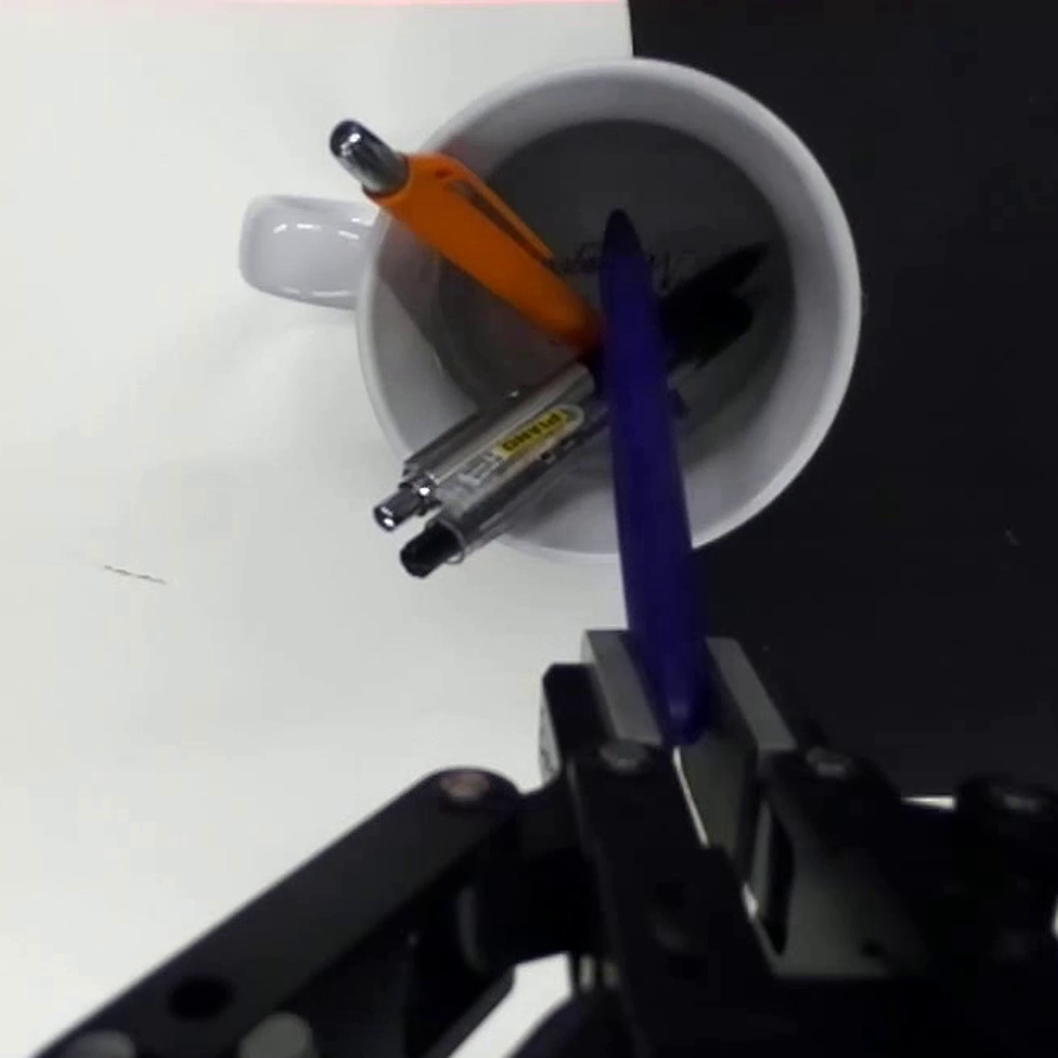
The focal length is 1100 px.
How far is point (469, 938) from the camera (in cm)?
11.3
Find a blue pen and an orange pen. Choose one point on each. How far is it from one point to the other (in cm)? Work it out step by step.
Blue pen: at (652, 524), depth ≈ 17.6 cm
Orange pen: at (432, 195), depth ≈ 18.4 cm
Difference in the image plane ≈ 6.6 cm
Depth difference = 18.4 - 17.6 = 0.8 cm
Distance = √(difference in the image plane² + depth difference²) = √(6.6² + 0.8²) = 6.6 cm
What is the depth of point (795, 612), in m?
0.304
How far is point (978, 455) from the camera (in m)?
0.284
